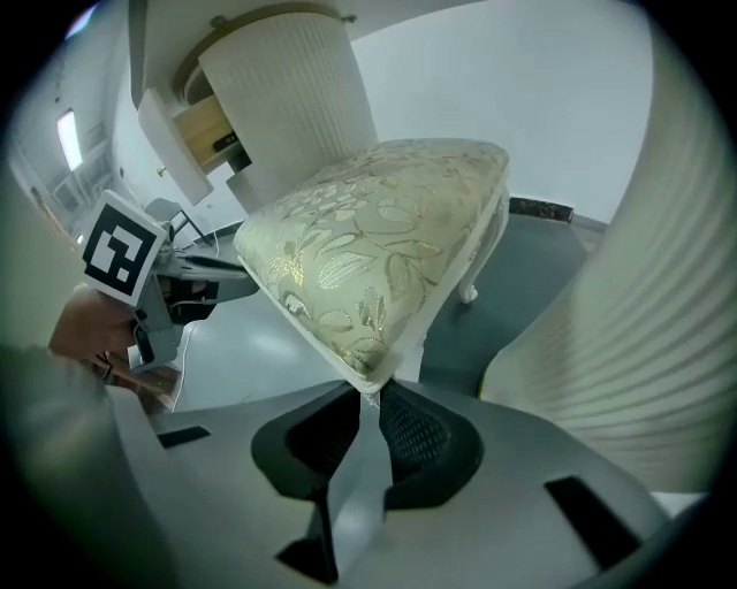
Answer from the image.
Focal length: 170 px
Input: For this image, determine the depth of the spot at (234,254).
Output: Approx. 108.7 centimetres
